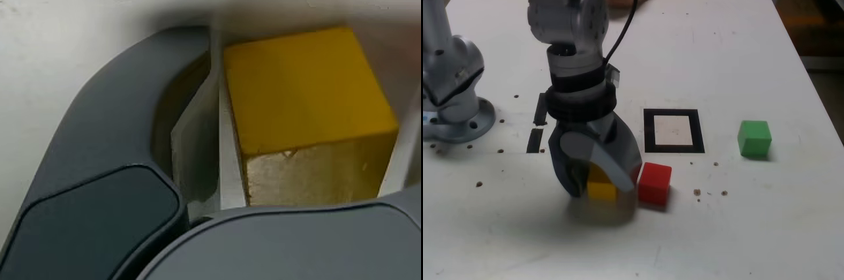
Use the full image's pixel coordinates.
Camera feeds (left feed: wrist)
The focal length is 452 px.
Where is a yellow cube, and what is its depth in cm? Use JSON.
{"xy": [307, 88], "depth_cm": 11.6}
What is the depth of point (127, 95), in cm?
9.3
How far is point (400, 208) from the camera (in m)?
0.063
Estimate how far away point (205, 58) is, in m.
0.107
